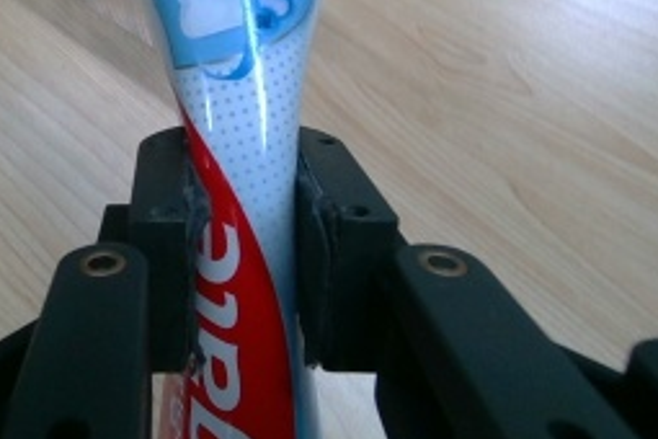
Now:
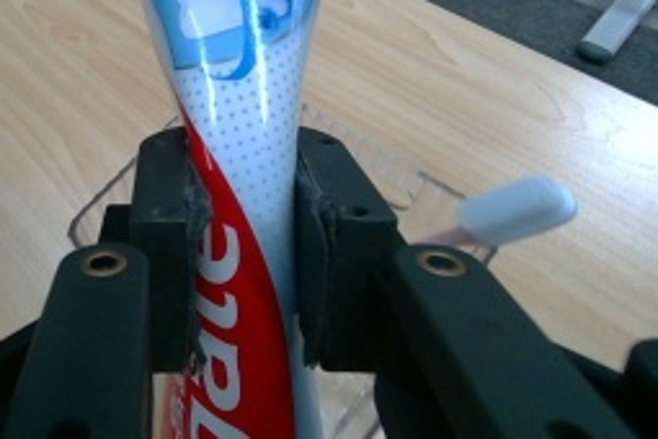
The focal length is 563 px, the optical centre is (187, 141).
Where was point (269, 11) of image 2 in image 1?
moved
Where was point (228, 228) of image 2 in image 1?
moved
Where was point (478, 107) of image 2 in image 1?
out of view
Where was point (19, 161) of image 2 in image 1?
out of view
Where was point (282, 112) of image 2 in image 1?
moved
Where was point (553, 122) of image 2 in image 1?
out of view
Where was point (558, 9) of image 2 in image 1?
out of view
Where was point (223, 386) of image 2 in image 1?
moved
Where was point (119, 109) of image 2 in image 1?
out of view
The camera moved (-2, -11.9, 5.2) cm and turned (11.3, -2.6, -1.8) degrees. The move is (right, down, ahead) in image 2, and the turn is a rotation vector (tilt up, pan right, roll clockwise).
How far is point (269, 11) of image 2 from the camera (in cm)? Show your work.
In image 1: it moved, so can't triangulate
Depth: about 8.5 cm
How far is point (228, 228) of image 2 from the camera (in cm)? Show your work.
In image 1: it moved, so can't triangulate
Depth: about 8.4 cm
